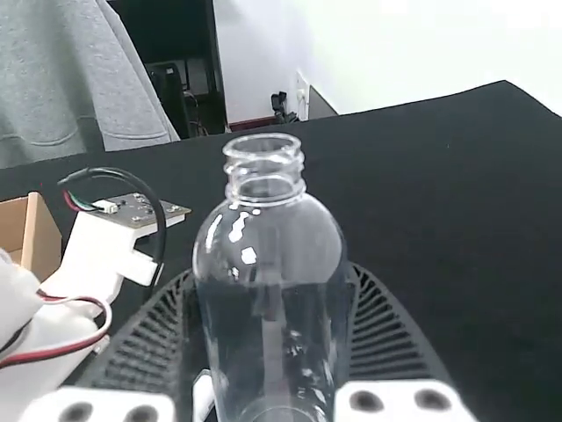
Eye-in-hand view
z offset the spot at column 113, row 100 from the spot at column 494, row 304 (centimeters) = 31.4
viewer distance to the spot at column 264, row 25 (centimeters) = 121.3
sensor-to-spot at column 46, row 358 distance (centimeters) = 13.4
